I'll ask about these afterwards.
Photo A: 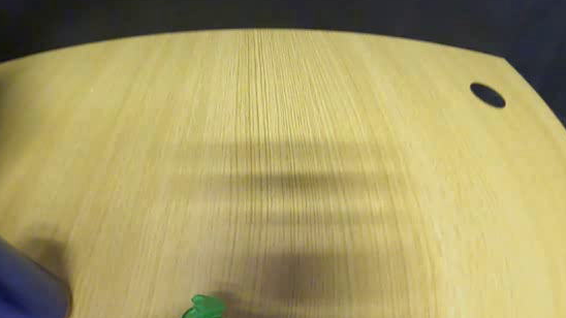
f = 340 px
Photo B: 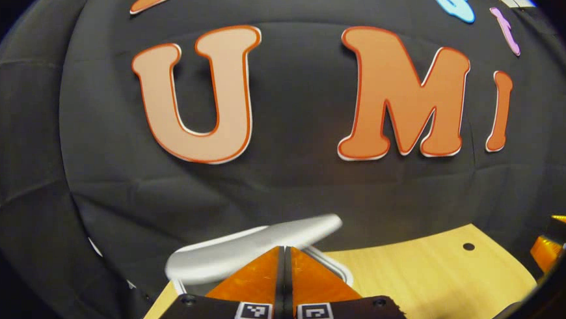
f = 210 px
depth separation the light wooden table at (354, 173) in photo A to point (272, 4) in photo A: 13 centimeters
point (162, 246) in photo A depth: 19 centimeters
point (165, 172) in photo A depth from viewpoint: 23 centimeters
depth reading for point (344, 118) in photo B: 40 centimeters
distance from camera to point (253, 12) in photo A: 38 centimeters
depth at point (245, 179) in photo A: 23 centimeters
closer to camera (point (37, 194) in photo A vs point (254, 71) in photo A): Point (37, 194) in photo A
